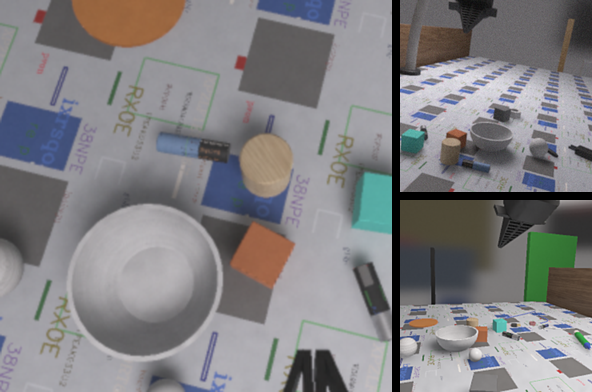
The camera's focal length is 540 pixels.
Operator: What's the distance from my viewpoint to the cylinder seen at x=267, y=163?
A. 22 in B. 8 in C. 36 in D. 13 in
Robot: D
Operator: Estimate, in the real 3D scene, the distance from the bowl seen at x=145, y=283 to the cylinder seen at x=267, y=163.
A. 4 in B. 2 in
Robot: A
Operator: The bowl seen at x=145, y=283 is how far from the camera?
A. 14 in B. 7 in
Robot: A
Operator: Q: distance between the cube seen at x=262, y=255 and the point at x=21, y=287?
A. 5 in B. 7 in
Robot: B
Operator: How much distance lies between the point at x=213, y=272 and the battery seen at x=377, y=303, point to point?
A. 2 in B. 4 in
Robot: B
